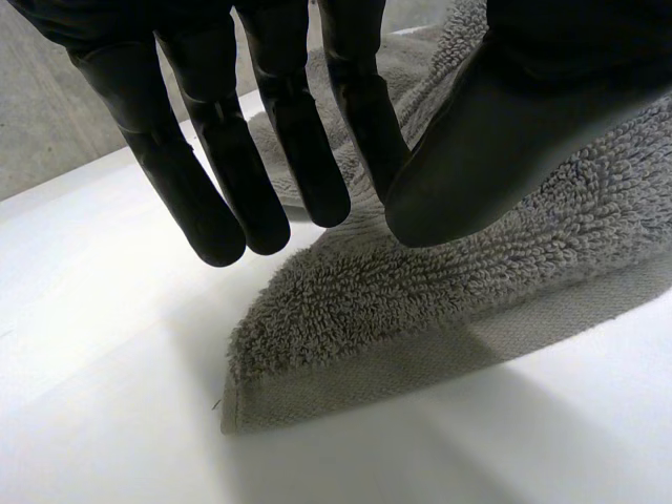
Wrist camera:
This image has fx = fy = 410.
Can you tell me whether the spot at pixel (289, 120) or the spot at pixel (25, 23) is closer to the camera?
(a) the spot at pixel (25, 23)
(b) the spot at pixel (289, 120)
(b)
Distance of the spot at pixel (16, 232) from the lens?
(a) 33 inches
(b) 16 inches
(b)
Along the camera's viewing axis, how much farther is the spot at pixel (101, 134) than the spot at pixel (20, 206)?
(a) 5 inches
(b) 8 inches
(a)
I want the depth gap: how far behind the spot at pixel (63, 203) is the spot at pixel (43, 187)?
(a) 2 inches
(b) 4 inches
(b)
Can you measure the spot at pixel (289, 120) to the spot at pixel (25, 23)?
(a) 24 inches
(b) 15 inches
(c) 9 inches
(a)
